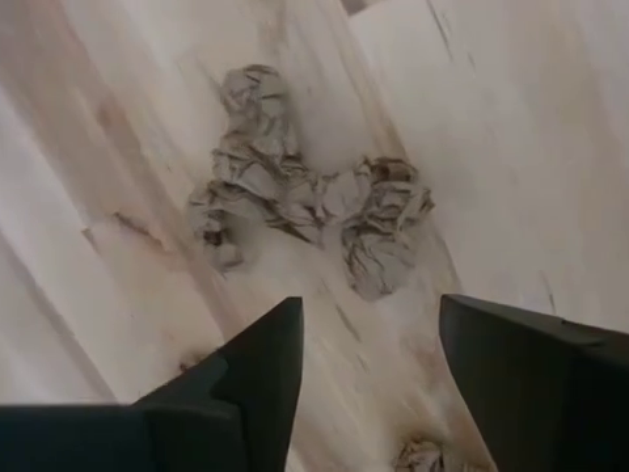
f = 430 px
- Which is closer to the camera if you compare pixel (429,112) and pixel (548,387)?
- Pixel (548,387).
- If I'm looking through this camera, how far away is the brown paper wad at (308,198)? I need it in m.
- 0.210 metres.
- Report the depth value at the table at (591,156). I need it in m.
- 0.204 metres.
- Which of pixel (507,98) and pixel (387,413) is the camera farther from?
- Pixel (387,413).
